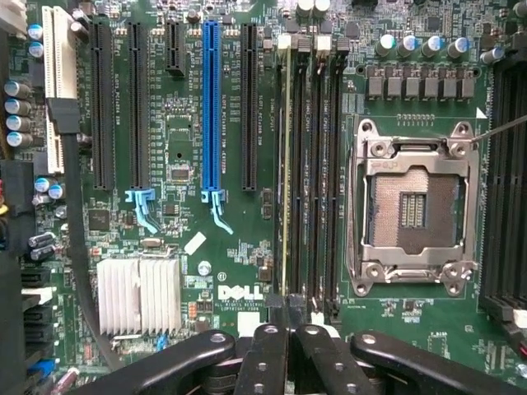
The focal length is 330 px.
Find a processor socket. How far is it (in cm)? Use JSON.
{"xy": [412, 193], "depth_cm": 18.6}
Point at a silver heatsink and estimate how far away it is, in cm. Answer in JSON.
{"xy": [140, 298], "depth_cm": 18.5}
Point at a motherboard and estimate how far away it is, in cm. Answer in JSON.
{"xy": [277, 148], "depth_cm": 18.5}
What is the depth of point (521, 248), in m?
0.19
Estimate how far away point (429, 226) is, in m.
0.19
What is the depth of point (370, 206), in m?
0.19
